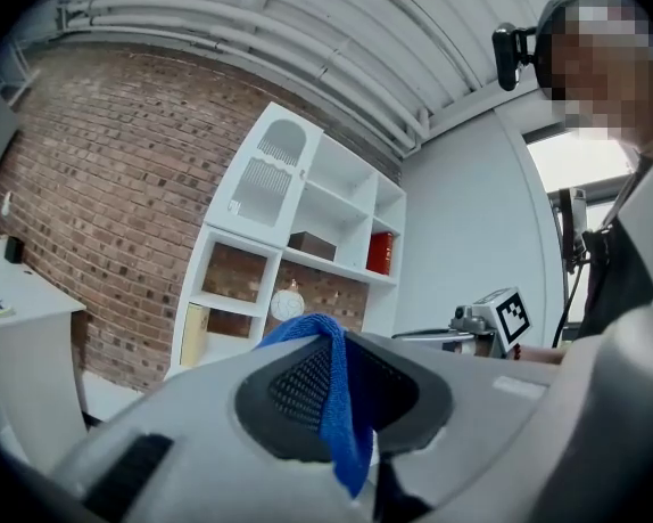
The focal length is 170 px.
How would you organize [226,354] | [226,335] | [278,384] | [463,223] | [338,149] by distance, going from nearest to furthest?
[278,384], [226,354], [226,335], [338,149], [463,223]

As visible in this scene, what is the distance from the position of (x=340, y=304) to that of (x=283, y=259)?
478 millimetres

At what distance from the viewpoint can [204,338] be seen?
1.997 ft

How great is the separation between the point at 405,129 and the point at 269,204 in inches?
62.71

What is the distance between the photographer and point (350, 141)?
50.32 inches

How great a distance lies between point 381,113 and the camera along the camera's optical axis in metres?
1.047

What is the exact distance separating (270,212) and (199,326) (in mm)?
485

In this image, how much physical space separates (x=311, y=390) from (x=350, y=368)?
0.102 ft

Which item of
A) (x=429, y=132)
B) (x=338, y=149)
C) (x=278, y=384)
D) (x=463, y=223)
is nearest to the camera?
(x=278, y=384)

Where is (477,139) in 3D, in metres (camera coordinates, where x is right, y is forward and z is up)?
(1.204, 0.907, 0.965)

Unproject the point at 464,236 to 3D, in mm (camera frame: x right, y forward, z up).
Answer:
(927, 957, 160)

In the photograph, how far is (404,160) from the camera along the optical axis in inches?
61.97

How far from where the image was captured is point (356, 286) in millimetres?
1186

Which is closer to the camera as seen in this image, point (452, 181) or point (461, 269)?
point (461, 269)

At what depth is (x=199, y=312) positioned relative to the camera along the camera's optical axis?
1.618 feet

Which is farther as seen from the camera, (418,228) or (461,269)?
(418,228)

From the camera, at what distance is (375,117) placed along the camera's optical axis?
1084 millimetres

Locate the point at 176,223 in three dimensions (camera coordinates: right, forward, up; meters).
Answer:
(-0.739, 0.687, 0.177)

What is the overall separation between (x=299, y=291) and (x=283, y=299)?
0.348m

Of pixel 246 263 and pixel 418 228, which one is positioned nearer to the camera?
pixel 246 263

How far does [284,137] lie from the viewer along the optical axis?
0.685 metres

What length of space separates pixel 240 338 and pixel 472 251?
1426 millimetres

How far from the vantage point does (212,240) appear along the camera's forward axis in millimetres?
635
